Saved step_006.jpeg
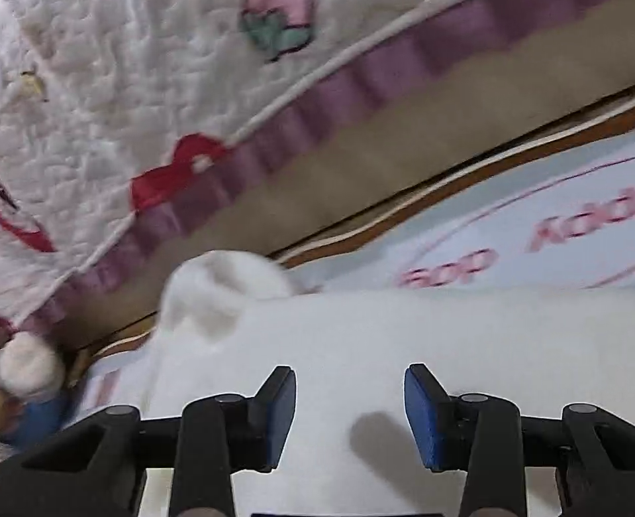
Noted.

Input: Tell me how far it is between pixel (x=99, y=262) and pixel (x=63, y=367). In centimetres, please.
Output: ~34.0 centimetres
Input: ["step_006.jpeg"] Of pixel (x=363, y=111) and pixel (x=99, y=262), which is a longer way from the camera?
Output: Pixel (x=99, y=262)
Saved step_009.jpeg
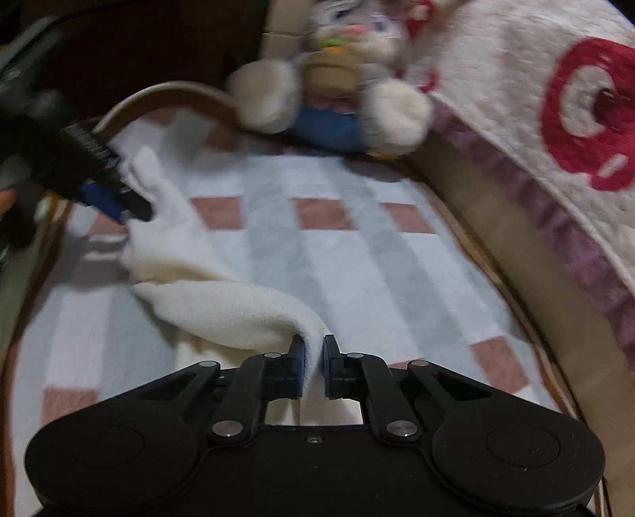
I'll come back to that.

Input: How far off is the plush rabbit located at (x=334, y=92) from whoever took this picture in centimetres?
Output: ~39.2 centimetres
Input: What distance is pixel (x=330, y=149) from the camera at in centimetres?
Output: ~51.8 centimetres
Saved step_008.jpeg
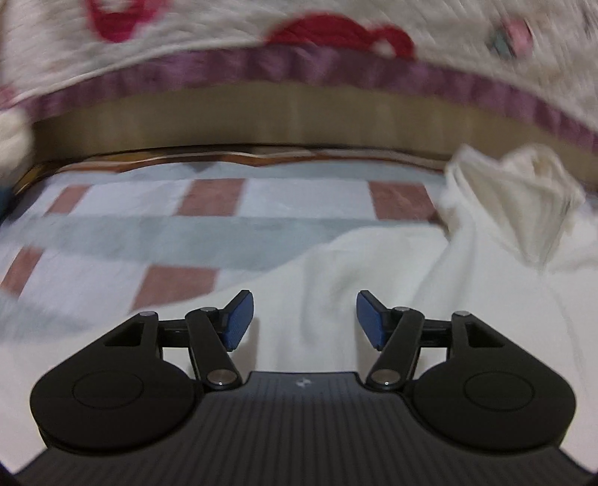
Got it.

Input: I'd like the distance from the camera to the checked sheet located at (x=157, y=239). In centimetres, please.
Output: ~24.7 centimetres
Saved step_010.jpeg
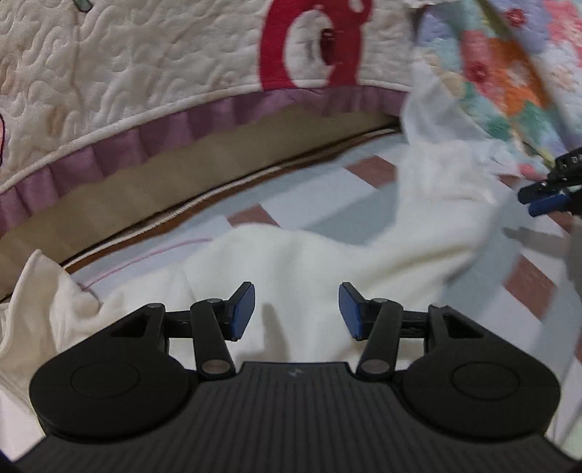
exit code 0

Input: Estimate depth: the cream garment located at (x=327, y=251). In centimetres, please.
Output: ~21.4 centimetres
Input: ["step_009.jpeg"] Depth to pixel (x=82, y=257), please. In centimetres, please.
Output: ~23.7 centimetres
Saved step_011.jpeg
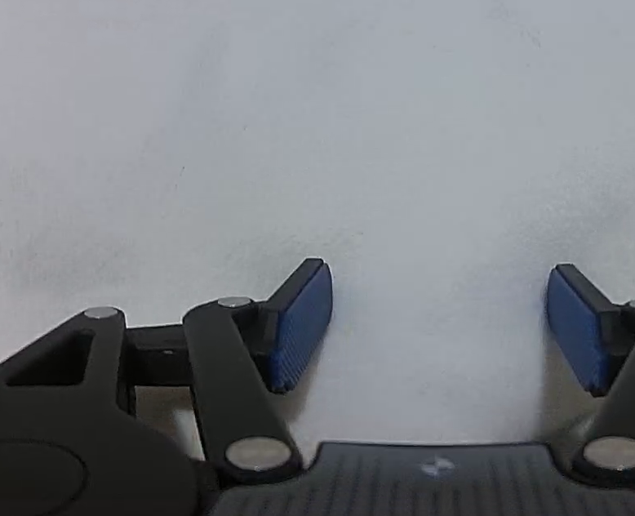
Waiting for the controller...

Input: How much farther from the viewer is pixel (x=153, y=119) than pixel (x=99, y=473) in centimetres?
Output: ~10.6 centimetres
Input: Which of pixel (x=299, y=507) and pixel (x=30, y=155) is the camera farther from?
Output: Pixel (x=30, y=155)
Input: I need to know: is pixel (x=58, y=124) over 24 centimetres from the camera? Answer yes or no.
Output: No
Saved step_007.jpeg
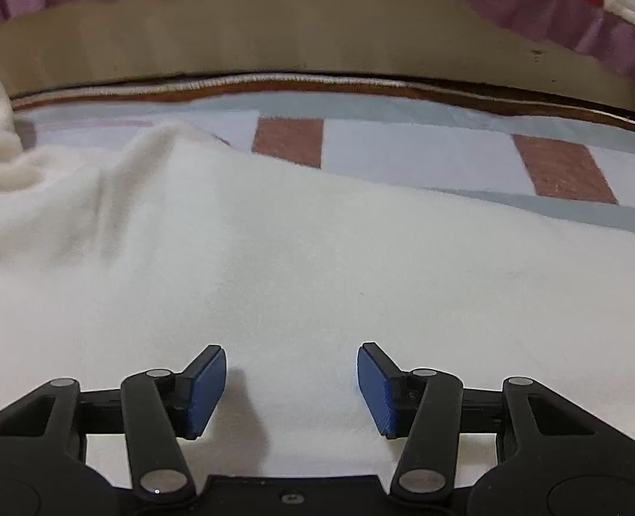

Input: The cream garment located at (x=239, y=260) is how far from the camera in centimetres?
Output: ~19.3 centimetres
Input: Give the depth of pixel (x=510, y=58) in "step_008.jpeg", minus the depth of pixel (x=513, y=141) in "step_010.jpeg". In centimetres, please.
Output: -14.4 centimetres
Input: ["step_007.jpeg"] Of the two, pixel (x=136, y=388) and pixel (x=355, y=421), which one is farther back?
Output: Pixel (x=355, y=421)
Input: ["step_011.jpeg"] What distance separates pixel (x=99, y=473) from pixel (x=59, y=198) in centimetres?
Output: ~10.7 centimetres
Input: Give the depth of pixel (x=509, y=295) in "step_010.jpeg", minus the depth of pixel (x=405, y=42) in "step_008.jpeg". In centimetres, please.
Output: -3.8 centimetres
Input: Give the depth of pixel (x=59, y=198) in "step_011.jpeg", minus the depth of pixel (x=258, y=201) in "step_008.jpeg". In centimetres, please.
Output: -13.2 centimetres
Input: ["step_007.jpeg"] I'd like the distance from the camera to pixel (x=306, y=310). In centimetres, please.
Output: ~18.0 centimetres
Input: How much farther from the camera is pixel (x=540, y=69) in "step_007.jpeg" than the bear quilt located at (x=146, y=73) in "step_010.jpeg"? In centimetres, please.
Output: 8.5 centimetres
